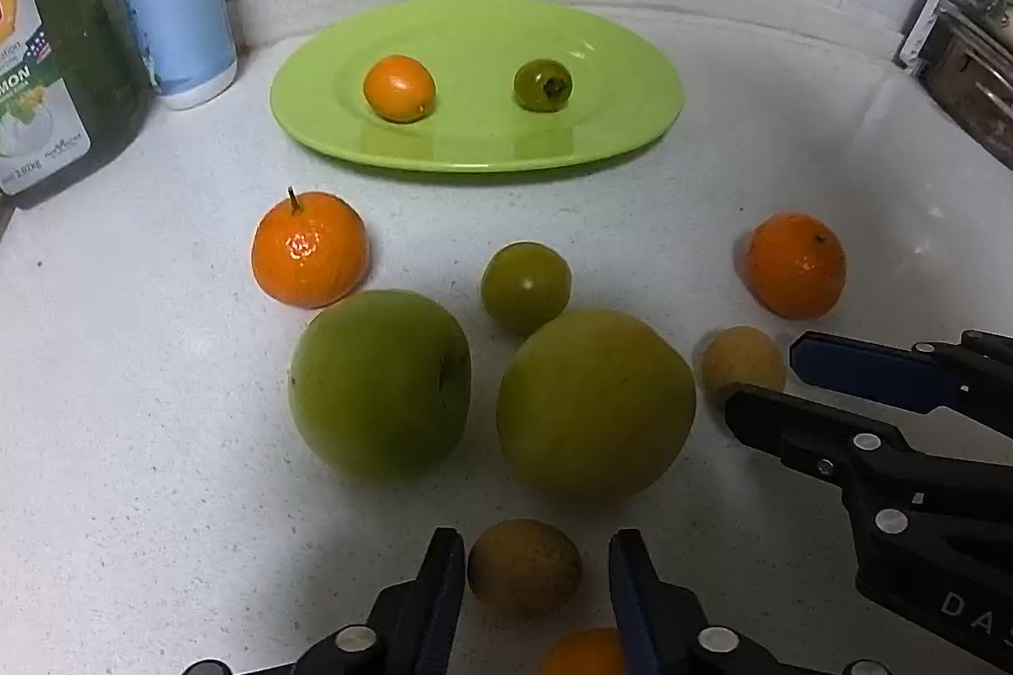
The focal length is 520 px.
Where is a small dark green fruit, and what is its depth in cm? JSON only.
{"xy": [543, 84], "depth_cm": 20.8}
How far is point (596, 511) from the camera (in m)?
0.15
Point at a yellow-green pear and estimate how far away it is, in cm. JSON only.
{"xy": [595, 415], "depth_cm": 11.2}
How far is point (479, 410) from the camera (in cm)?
15.7
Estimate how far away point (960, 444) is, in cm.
17.4
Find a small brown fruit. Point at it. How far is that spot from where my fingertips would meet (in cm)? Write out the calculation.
Where the fingertips would meet: at (534, 546), depth ≈ 13.1 cm
Small brown fruit: at (526, 567), depth ≈ 11.5 cm
Ahead = object depth − fingertip depth = 11.5 − 13.1 = -1.6 cm
Right of the fingertips ≈ -0.2 cm
Down from the fingertips ≈ 0.1 cm
Distance = √(ahead² + right² + down²) = √((-1.6)² + (-0.2)² + 0.1²) = 1.6 cm
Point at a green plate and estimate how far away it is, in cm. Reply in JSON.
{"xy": [627, 120], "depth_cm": 21.6}
